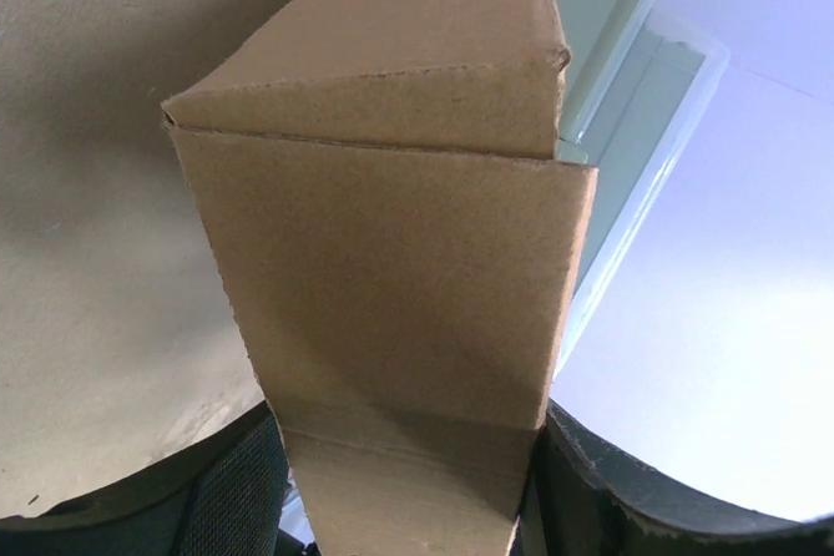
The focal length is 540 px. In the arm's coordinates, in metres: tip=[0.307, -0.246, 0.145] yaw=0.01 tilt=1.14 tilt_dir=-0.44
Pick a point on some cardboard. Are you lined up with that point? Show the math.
Cardboard: pixel (393, 206)
Spot straight below the gripper: (34, 195)
Offset right in the picture ≈ 0.012 m
Offset up in the picture ≈ 0.081 m, after correcting for the viewing angle (in raw pixels, the point is below the landing spot)
Picture right, in the arm's axes = (cos(yaw), sin(yaw)) = (cos(0.01), sin(0.01)) = (1.000, 0.010)
Picture up, in the arm's axes = (-sin(yaw), cos(yaw)) = (-0.010, 1.000)
Move = offset right × picture right + offset up × picture up = 0.012 × (1.000, 0.010) + 0.081 × (-0.010, 1.000) = (0.011, 0.081) m
Target = tip + move = (0.307, -0.246) + (0.011, 0.081) = (0.318, -0.165) m
Length of the move = √(0.011² + 0.081²) = 0.082 m
Lined up (within 0.02 m)? 0.082 ≥ 0.02, so no
